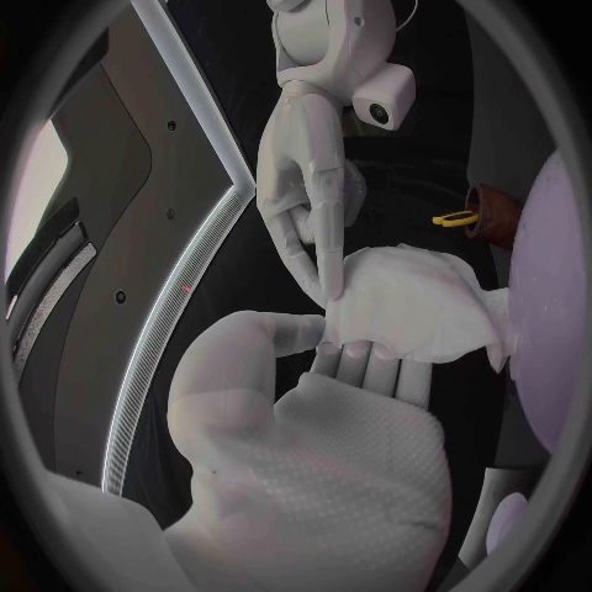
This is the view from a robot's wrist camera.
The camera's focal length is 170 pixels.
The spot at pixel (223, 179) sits 1.128 meters from the camera.
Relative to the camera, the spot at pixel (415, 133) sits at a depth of 0.622 meters.
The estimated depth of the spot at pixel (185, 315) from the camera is 1.090 meters.
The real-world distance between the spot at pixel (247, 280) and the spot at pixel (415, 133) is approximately 1.174 meters.
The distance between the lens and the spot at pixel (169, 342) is 1.059 meters.
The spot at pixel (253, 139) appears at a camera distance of 1.067 meters.
